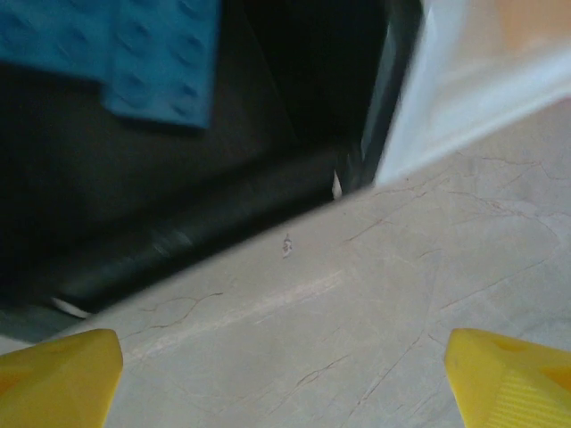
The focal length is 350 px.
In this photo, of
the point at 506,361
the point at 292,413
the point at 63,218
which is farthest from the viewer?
the point at 292,413

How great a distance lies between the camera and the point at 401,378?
0.679 ft

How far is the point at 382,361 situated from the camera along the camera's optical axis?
20.0cm

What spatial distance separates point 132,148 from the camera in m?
0.142

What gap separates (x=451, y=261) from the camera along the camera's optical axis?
21.3 cm

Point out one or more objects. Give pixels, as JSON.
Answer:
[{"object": "black bin", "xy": [222, 205]}]

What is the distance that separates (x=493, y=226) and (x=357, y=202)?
0.347ft

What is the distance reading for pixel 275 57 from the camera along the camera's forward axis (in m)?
0.153

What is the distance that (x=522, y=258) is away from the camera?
237 mm

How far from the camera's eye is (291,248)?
0.566ft

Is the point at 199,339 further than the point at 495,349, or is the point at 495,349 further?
the point at 199,339

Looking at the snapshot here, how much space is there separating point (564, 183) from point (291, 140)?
0.212m

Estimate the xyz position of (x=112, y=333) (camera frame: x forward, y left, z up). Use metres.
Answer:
(0.090, 0.043, -0.031)

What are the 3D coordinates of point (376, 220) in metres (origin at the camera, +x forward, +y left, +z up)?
(0.190, -0.052, -0.003)

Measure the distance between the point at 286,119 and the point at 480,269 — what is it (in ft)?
0.524

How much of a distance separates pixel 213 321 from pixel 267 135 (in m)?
0.090

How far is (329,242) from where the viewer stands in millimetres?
180

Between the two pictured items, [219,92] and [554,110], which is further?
[554,110]
